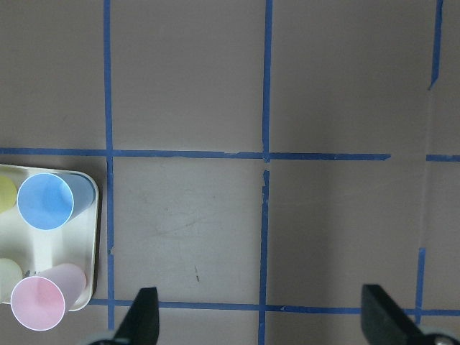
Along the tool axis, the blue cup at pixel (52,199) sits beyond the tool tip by 13 inches.
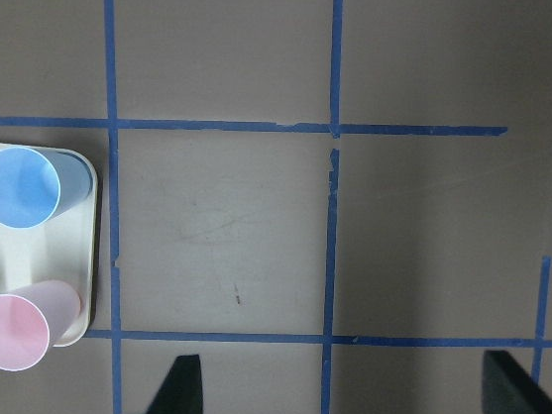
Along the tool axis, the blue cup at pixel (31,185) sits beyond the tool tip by 13 inches.
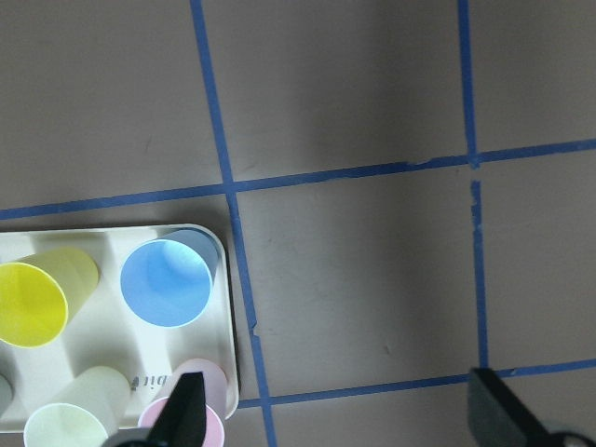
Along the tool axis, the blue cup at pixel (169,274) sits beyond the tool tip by 10 inches.
